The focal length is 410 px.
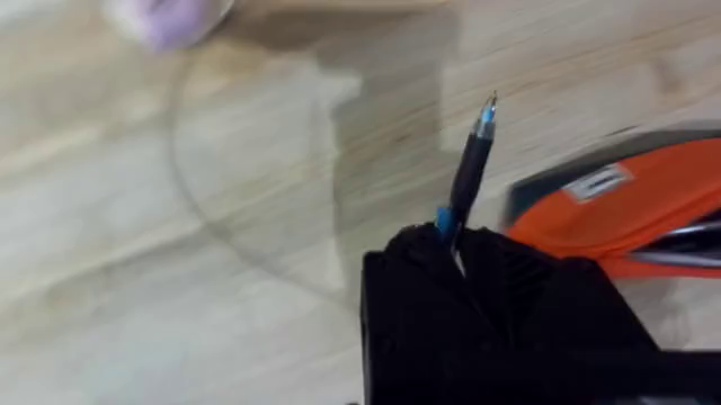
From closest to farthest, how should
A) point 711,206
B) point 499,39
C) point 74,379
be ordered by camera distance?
point 711,206
point 499,39
point 74,379

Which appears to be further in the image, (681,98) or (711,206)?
(681,98)

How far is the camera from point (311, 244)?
0.339 metres

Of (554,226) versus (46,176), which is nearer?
(554,226)

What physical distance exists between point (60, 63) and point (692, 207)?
1.408 feet

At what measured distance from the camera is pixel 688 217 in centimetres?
23.8

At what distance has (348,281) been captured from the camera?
34.8 cm

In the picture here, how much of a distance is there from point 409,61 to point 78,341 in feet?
1.178

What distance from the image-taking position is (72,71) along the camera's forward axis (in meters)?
0.299

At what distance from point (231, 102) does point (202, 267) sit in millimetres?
136

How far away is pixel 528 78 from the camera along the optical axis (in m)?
0.315

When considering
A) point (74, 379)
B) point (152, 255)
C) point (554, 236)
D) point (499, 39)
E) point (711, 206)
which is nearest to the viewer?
point (711, 206)

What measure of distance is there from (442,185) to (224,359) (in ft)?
0.789

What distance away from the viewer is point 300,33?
0.300 metres

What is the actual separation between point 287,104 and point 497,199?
18.4 cm

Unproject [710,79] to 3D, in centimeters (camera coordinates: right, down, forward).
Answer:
(27.6, -10.0, 32.1)

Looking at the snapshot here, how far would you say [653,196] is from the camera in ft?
0.853

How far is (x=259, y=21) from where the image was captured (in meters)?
0.297

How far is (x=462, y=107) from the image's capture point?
0.318 metres

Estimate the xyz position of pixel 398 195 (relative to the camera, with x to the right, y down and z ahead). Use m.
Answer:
(0.033, -0.009, 0.332)

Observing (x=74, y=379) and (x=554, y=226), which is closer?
(x=554, y=226)

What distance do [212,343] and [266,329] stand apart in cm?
4.9

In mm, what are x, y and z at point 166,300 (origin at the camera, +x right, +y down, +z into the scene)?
(-161, 79, 344)
